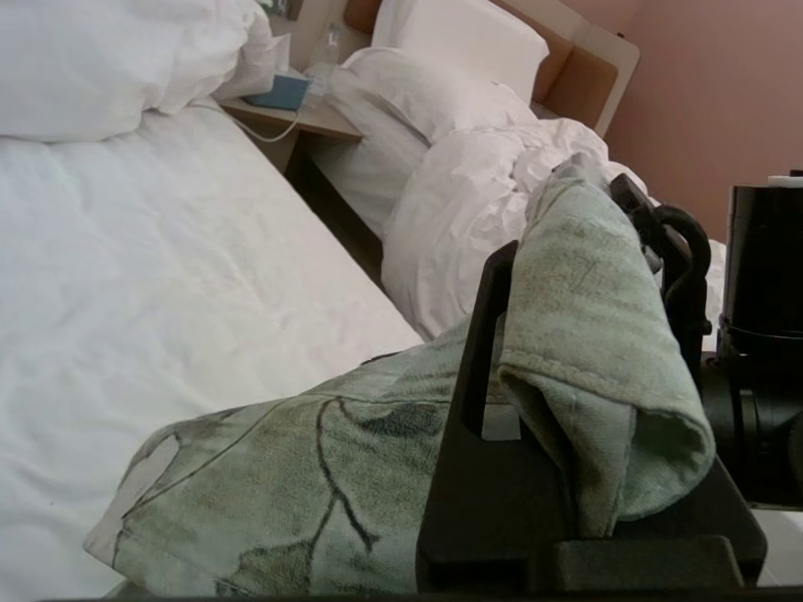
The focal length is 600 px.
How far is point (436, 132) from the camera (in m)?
1.494
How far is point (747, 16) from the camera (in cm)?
217.8
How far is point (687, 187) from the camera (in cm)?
233.1
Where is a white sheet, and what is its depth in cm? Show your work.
Location: (368, 168)
Endpoints: (331, 183), (394, 115)
Size in the image = √((394 − 331)² + (183 − 115)²) = 93 px
True size ≈ 27.0 cm
Depth = focal length × true size / size in the image = 600 × 27.0 / 93 = 174.2 cm
